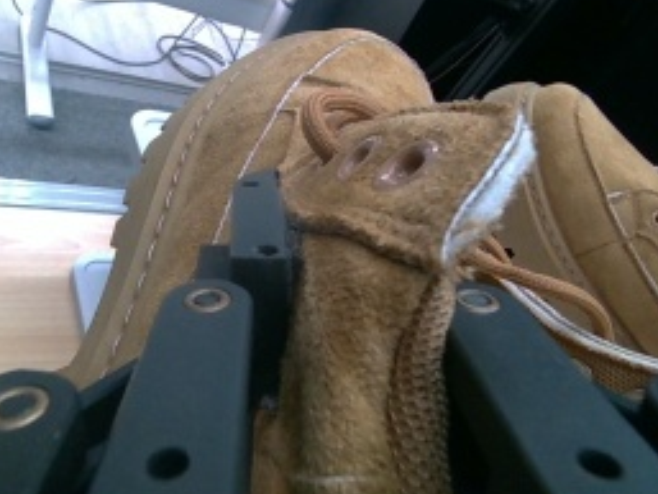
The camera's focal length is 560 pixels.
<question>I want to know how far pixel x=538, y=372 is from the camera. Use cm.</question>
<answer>6.7 cm</answer>
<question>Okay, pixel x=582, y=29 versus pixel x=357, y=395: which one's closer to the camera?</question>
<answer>pixel x=357, y=395</answer>
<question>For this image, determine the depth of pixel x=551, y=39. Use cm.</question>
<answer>142.8 cm</answer>
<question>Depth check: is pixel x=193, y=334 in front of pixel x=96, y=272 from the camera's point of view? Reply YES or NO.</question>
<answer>YES</answer>
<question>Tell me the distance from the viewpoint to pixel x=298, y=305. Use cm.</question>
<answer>8.6 cm</answer>
